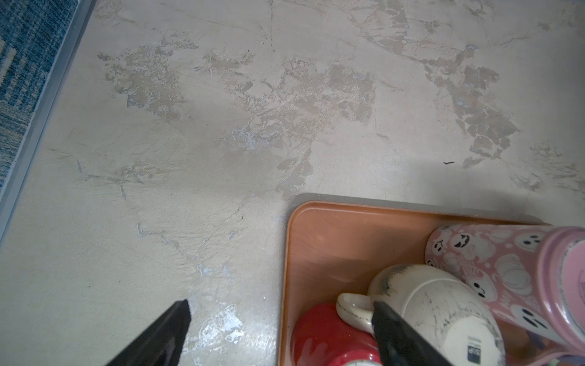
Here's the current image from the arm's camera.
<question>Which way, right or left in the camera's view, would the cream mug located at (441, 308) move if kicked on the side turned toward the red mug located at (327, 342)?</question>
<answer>right</answer>
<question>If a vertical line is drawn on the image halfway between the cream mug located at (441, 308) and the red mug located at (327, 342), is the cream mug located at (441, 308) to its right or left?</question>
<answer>right</answer>
